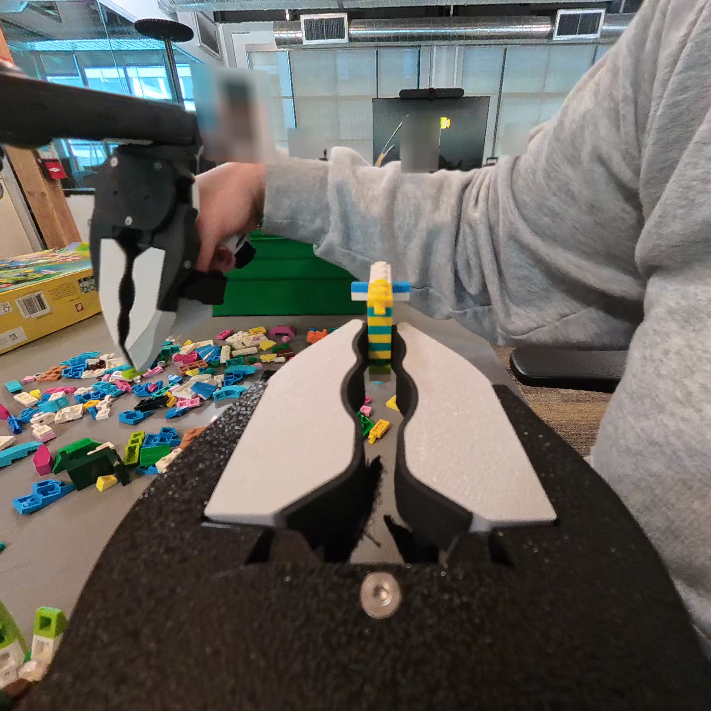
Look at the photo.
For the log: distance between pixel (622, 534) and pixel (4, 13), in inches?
Somewhere around 246.5 in.
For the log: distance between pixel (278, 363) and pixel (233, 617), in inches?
Somewhere around 12.3 in.
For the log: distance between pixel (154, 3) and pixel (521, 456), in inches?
Somewhere around 238.4 in.
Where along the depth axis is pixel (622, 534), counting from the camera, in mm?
Its depth is about 59 mm.
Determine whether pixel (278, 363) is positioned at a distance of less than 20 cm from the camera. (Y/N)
N.
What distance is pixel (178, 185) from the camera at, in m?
About 0.239 m.
